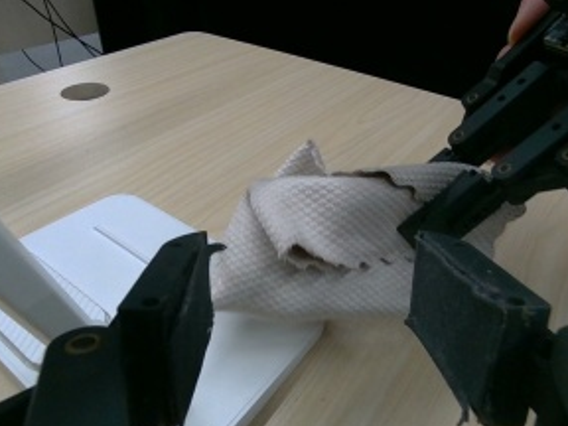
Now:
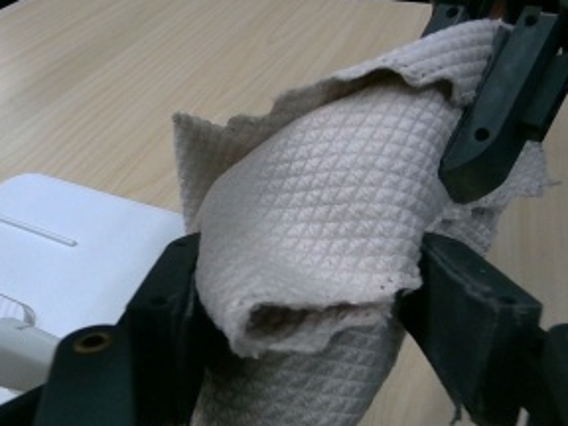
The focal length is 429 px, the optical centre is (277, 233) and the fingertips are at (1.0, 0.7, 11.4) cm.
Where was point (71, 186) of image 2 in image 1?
[162, 213]
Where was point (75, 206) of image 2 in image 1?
[163, 232]
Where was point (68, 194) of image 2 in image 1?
[158, 220]
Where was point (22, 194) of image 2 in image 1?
[119, 211]
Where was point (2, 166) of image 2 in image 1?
[105, 183]
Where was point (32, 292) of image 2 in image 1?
[112, 300]
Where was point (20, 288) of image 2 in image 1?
[103, 295]
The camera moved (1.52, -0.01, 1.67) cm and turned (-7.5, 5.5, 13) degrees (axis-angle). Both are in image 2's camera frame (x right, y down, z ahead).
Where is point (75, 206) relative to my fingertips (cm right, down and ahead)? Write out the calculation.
Match in image 1: (163, 232)
Lens distortion: small
Corrected for the turn = (163, 232) rotated by (7.5, -5.5, -13) degrees = (114, 207)
Shift in x = 114 - 75 = 39 px
Pixels from centre = 114 - 277 = -163 px
Depth = (focal length * move right - pixels from centre * move ahead) / shift = (429 * 1.52 - (-163) * 1.67) / 39 = (652.08 - (-272.21)) / 39 = 924.29 / 39 = 23.7 cm
Right of the camera = (x - centre x) * depth / focal length = (75 - 277) * 23.7 / 429 = -11.2 cm
Down from the camera = (y - centre y) * depth / focal length = (206 - 233) * 23.7 / 429 = -1.5 cm
Offset = (right, down, depth) - fingertips = (-11.2, -1.5, 23.7) - (1.0, 0.7, 11.4) = (-12.2, -2.2, 12.3) cm
Between the fingers? no
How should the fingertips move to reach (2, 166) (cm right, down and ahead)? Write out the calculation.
Match in image 1: (105, 183)
Lens distortion: small
Corrected for the turn = (105, 183) rotated by (7.5, -5.5, -13) degrees = (38, 170)
Shift in x = 38 - 2 = 36 px
Pixels from centre = 38 - 277 = -239 px
Depth = (focal length * move right - pixels from centre * move ahead) / shift = (429 * 1.52 - (-239) * 1.67) / 36 = (652.08 - (-399.13)) / 36 = 1051.21 / 36 = 29.2 cm
Right of the camera ≈ -18.9 cm
Down from the camera ≈ -4.6 cm
Offset = (right, down, depth) - fingertips = (-18.9, -4.6, 29.2) - (1.0, 0.7, 11.4) = (-19.9, -5.3, 17.8) cm
Between the fingers? no
